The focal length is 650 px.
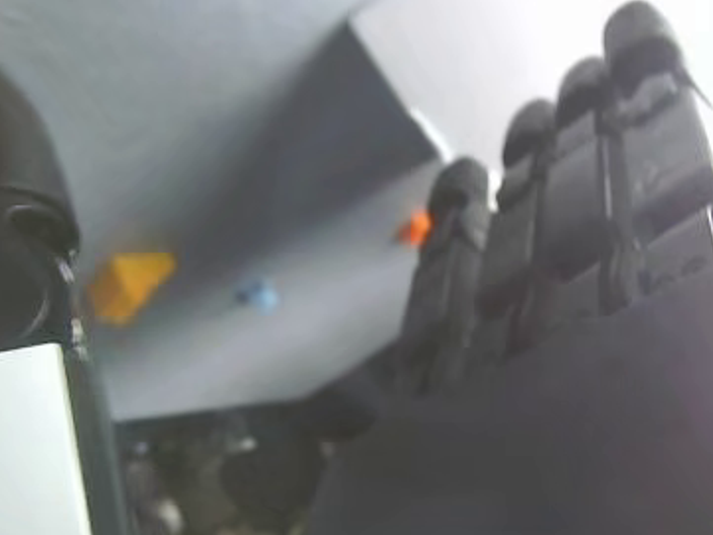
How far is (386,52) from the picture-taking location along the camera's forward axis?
248mm

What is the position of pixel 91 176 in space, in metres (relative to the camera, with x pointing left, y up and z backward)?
(0.103, 0.036, -0.275)

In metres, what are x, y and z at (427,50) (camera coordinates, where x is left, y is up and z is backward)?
(-0.027, 0.082, -0.242)

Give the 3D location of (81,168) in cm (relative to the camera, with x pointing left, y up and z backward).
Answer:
(10.4, 3.8, -26.8)

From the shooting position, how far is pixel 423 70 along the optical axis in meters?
0.24

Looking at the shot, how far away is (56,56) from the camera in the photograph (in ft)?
0.70

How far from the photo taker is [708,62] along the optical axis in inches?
8.05

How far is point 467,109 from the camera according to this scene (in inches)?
9.13

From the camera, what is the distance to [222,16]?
0.752 ft

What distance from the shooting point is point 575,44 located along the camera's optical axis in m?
0.22

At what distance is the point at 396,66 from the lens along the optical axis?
245 mm

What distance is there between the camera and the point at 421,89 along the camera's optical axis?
0.787ft
